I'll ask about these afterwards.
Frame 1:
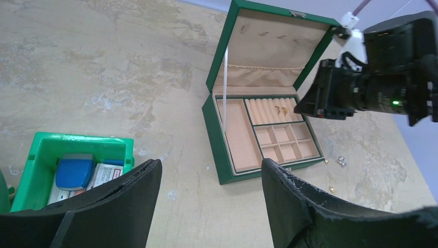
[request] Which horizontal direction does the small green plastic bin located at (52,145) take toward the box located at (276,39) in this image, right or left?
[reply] right
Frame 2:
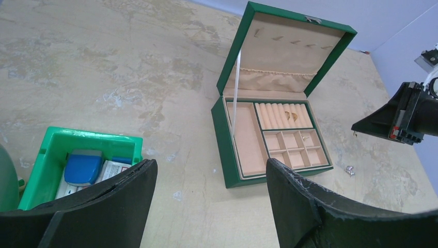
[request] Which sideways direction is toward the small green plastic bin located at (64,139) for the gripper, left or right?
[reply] left
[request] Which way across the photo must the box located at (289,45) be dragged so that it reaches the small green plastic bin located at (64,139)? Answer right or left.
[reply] left
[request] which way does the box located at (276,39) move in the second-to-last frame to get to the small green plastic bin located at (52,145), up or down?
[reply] down
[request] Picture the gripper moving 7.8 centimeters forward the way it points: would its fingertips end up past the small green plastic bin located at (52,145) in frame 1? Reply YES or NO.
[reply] NO
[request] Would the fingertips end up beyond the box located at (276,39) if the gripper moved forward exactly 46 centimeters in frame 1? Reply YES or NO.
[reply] YES
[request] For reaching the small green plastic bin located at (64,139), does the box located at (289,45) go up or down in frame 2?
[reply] down
